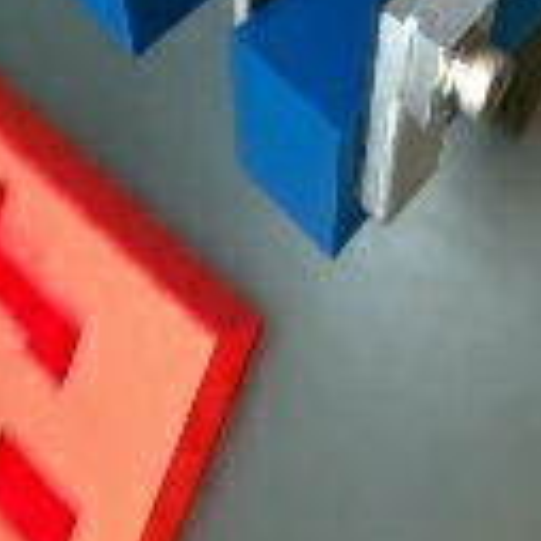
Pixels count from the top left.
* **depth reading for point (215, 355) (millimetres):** 300
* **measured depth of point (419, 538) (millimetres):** 319
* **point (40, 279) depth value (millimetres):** 389
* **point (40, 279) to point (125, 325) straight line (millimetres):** 102
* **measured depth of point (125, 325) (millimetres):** 313
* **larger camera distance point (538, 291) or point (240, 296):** point (240, 296)
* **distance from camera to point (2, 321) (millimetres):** 356
